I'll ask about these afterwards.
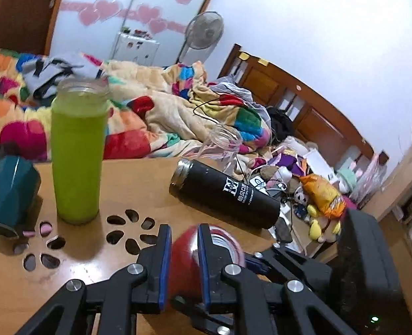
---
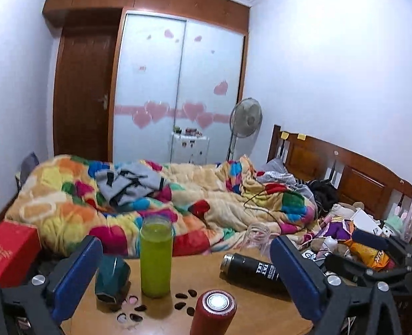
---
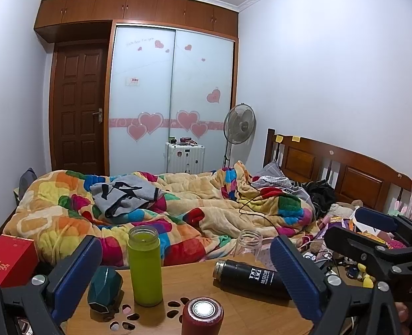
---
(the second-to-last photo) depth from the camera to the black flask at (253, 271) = 427 mm.
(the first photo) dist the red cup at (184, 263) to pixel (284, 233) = 572 mm.
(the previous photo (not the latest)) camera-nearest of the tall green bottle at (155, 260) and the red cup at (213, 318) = The red cup.
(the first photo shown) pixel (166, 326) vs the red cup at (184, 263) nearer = The red cup at (184, 263).
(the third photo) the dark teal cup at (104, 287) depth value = 318 mm.
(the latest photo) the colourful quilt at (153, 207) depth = 940 mm.
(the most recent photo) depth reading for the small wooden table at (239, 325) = 323 mm.
